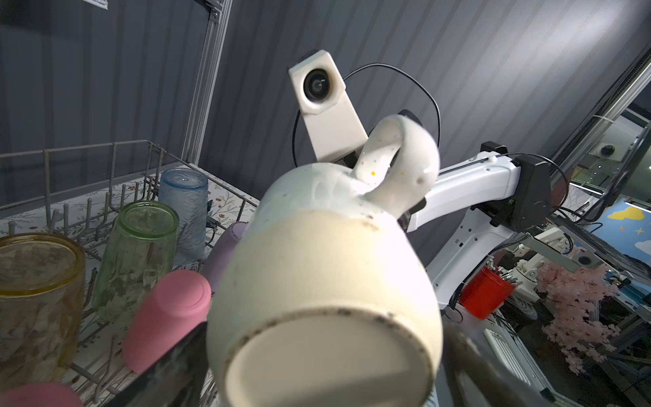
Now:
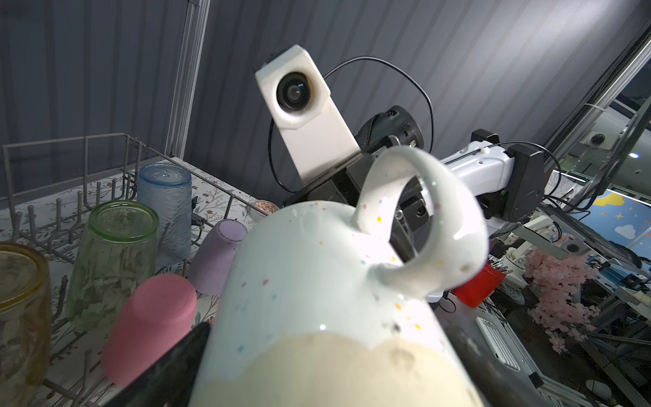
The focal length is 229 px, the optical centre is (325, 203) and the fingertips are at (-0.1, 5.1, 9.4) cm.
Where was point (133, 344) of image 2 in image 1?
[153, 333]
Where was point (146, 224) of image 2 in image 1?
[167, 223]
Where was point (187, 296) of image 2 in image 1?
[203, 290]
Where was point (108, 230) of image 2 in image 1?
[134, 227]
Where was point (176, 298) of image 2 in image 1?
[193, 292]
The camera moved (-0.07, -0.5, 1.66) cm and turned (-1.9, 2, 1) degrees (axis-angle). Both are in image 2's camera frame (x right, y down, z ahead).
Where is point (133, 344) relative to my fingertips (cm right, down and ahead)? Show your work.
Match in image 1: (153, 333)
Lens distortion: small
Without the rotation = (153, 333) rotated by (1.9, -2, -1) degrees = (146, 330)
Shift in y = 330 - 344 = -14 px
Pixels from centre = 330 - 203 = 127 px
Depth = (focal length * move down - pixels from centre * move ahead) / shift = (229 * (-0.5) - 127 * 1.66) / (-14) = (-114.5 - 210.82) / (-14) = -325.32 / (-14) = 23.2 cm
Right of the camera: about -19.6 cm
Down from the camera: about 13.4 cm
From the fingertips = (right, down, depth) - fingertips = (-19.6, 13.4, 23.2) - (-0.1, 5.1, 9.4) = (-19.5, 8.3, 13.8) cm
Between the fingers? no
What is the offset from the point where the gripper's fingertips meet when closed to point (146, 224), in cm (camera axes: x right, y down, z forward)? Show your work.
Match in image 1: (167, 223)
Lens distortion: small
Without the rotation = (167, 223) rotated by (1.9, -2, -1) degrees = (156, 219)
Shift in x = 156 - 146 = 10 px
Pixels from centre = 156 - 325 = -169 px
Depth = (focal length * move right - pixels from centre * move ahead) / shift = (229 * (-0.07) - (-169) * 1.66) / 10 = (-16.03 - (-280.54)) / 10 = 264.51 / 10 = 26.5 cm
Right of the camera: about -20.8 cm
Down from the camera: about 2.3 cm
From the fingertips = (right, down, depth) - fingertips = (-20.8, 2.3, 26.5) - (-0.1, 5.1, 9.4) = (-20.7, -2.8, 17.1) cm
Between the fingers? no
